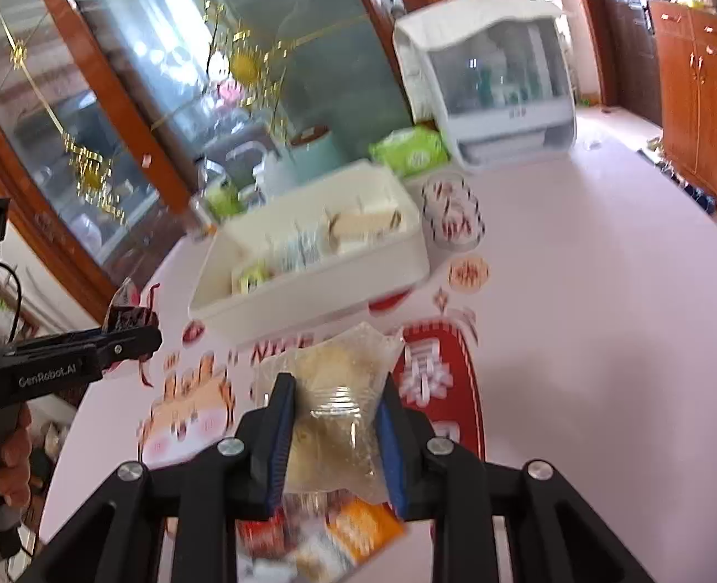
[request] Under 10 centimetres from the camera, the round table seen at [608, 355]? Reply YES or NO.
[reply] NO
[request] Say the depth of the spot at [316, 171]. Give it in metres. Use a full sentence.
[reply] The z-distance from the camera to the spot at [316, 171] is 0.642 metres.
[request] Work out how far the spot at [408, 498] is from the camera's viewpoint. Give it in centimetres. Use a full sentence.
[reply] Measured from the camera, the spot at [408, 498] is 6.6 centimetres away.
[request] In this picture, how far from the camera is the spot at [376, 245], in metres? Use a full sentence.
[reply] The distance between the lens and the spot at [376, 245] is 0.354 metres.
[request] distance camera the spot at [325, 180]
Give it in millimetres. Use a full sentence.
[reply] The spot at [325, 180] has a depth from the camera of 540 millimetres.
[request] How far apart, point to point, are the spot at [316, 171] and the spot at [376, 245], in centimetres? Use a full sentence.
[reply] The distance from the spot at [316, 171] to the spot at [376, 245] is 36.0 centimetres.
